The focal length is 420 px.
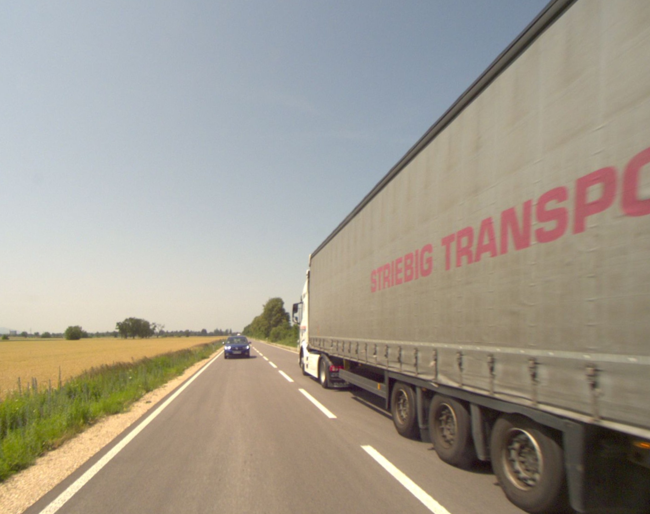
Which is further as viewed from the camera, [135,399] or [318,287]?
[318,287]

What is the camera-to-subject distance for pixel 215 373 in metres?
17.0

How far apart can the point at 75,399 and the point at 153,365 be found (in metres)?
9.50

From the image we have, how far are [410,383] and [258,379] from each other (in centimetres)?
1005

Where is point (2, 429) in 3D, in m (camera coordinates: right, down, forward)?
(-5.30, 2.75, 5.67)

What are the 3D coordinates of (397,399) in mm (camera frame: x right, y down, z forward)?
(1567, 3088, 9230)

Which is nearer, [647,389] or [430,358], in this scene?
[647,389]

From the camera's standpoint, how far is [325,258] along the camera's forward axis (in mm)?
11802

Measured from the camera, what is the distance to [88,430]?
6.46m

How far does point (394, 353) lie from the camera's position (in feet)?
21.1

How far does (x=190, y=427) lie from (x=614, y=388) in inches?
244

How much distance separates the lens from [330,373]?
34.3 ft

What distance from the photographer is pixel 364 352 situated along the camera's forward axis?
25.4ft

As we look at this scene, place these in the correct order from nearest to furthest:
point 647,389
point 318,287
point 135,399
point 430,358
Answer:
point 647,389, point 430,358, point 135,399, point 318,287

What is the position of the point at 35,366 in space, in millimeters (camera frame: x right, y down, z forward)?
(-20254, 7263, 25388)

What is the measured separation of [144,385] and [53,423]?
4902mm

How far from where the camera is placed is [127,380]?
11.4 m

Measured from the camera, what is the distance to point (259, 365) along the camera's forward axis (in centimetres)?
2080

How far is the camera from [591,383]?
2979 millimetres

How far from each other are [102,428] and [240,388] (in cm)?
550

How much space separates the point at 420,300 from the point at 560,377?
242 centimetres

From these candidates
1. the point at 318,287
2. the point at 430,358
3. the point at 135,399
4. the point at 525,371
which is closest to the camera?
the point at 525,371

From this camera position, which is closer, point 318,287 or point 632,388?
point 632,388
